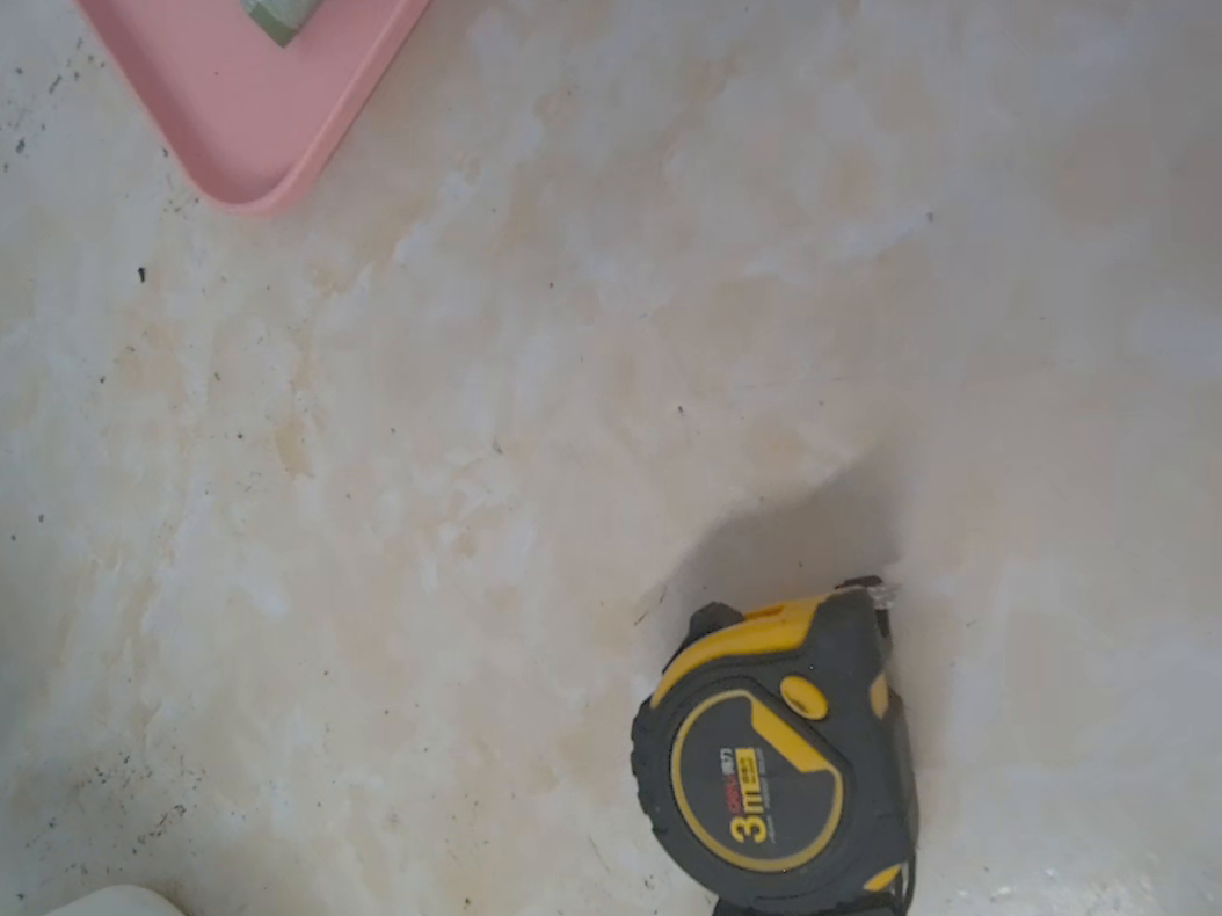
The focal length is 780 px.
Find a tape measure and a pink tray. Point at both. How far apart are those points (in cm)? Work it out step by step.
Tape measure: at (773, 771), depth ≈ 16.8 cm
Pink tray: at (255, 104), depth ≈ 24.3 cm
Offset in the image plane ≈ 22.6 cm
Depth offset = 24.3 − 16.8 = 7.5 cm
Straight-line distance = √(offset in the image plane² + depth offset²) = √(22.6² + 7.5²) = 23.8 cm
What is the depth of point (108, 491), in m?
0.30
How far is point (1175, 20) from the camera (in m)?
0.15
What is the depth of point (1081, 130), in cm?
16.0
